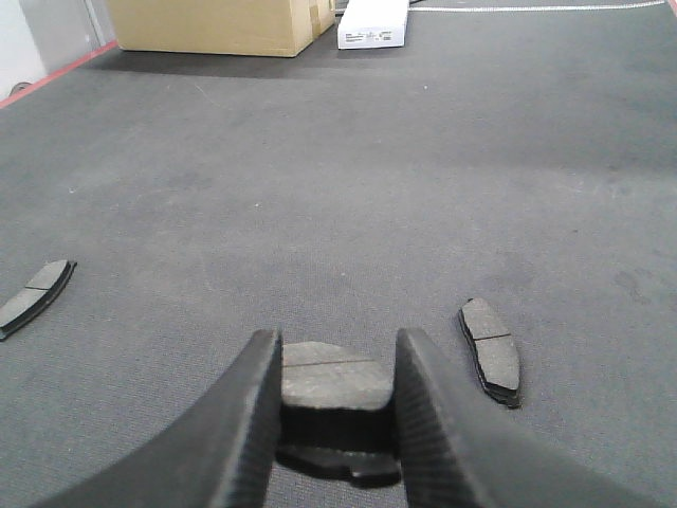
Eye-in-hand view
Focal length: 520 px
[request] Could you figure out which of the point at x=538, y=284 and the point at x=440, y=215 is farther away?
[reply] The point at x=440, y=215
[request] The point at x=554, y=209 and the point at x=507, y=121: which one is nearer to the camera?
[reply] The point at x=554, y=209
[request] What's the camera's distance to the point at x=549, y=354?
[reply] 43.6 centimetres
[request] The point at x=371, y=161 and the point at x=161, y=113: which is further from the camera?
[reply] The point at x=161, y=113
[request] Give me the direct distance from the point at x=161, y=113 to the point at x=507, y=121.
[reply] 58.0 centimetres
[request] Now find how far the point at x=554, y=209 is from the point at x=371, y=161.
[reply] 24.7 centimetres
[request] What's the 3D distance the point at x=549, y=354 to the point at x=440, y=215?
[reply] 21.8 centimetres
